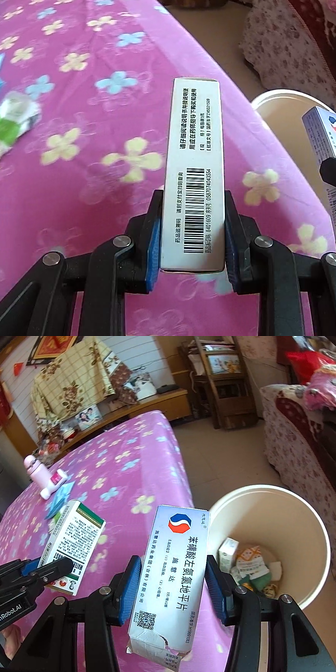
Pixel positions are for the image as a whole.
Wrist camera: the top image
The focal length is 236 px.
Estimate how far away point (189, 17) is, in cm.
123.0
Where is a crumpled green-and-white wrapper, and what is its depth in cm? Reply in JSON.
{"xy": [3, 129], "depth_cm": 16.8}
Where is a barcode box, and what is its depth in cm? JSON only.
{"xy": [195, 167], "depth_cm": 10.7}
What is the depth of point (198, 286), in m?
0.150
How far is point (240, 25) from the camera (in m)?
1.273
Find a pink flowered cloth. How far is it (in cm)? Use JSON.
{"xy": [72, 53], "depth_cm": 26.5}
